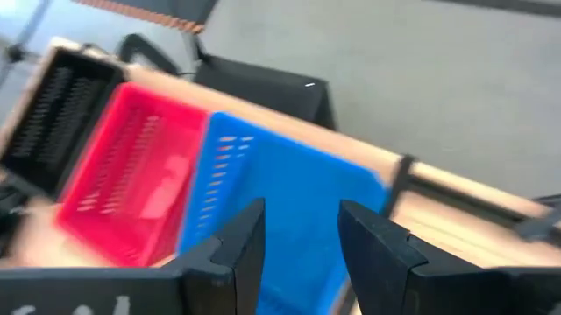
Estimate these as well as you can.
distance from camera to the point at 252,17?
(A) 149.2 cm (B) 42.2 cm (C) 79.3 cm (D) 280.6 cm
(A)
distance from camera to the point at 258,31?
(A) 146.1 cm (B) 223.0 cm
(A)
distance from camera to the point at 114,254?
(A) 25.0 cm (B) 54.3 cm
(A)
